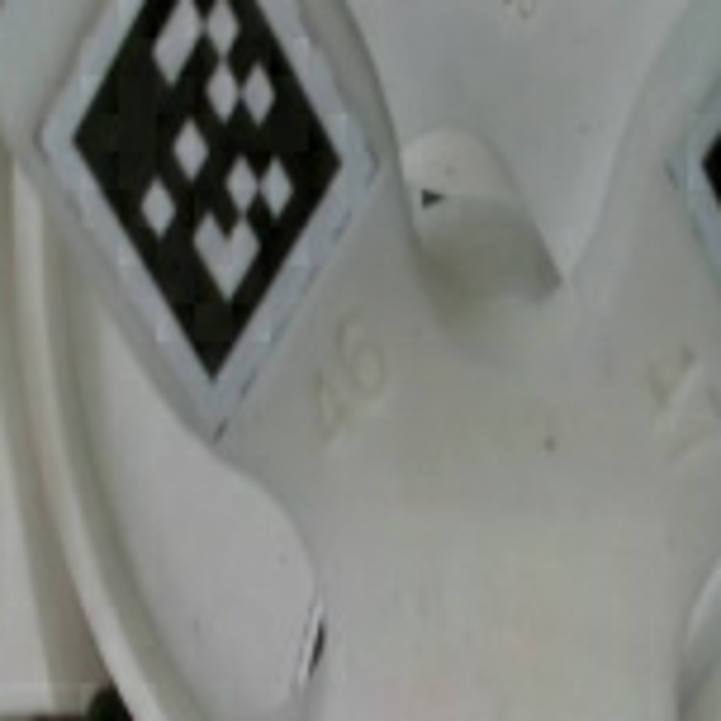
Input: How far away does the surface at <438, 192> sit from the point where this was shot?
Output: approximately 180 millimetres
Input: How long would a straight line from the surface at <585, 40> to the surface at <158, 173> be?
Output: approximately 128 millimetres
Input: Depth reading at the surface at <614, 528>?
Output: approximately 82 millimetres
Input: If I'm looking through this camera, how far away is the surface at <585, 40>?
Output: approximately 177 millimetres
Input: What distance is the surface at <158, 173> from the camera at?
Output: approximately 79 millimetres
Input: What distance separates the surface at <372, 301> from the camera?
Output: approximately 80 millimetres
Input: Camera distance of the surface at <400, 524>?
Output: approximately 84 millimetres
